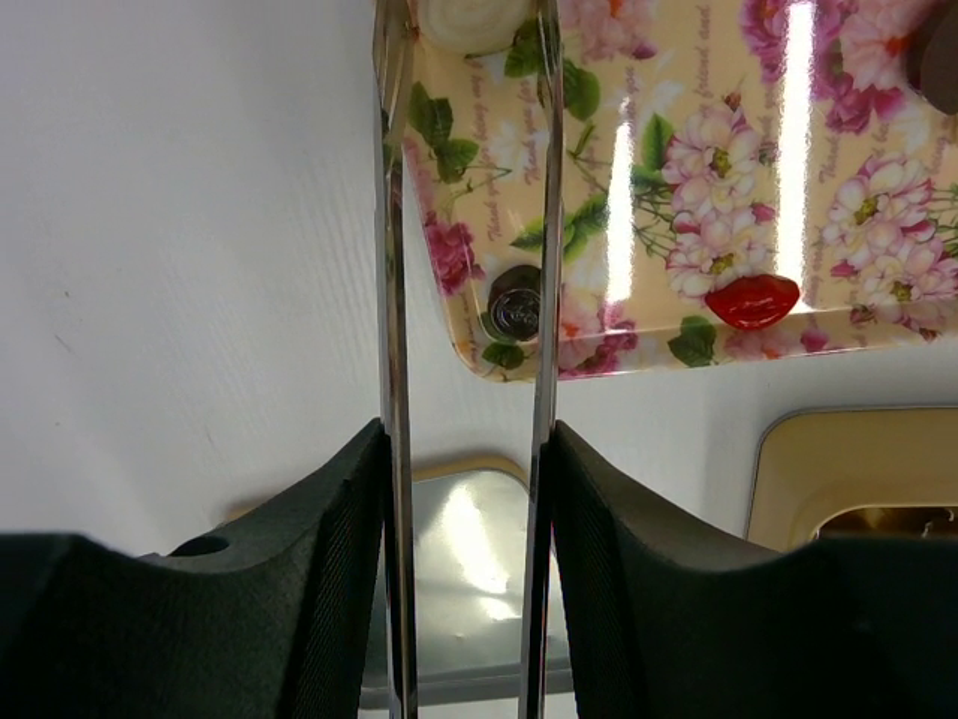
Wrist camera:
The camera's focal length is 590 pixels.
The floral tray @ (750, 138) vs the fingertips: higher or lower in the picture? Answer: higher
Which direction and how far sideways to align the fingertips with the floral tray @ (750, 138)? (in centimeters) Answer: right 9.6
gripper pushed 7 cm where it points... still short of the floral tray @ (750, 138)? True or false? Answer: true
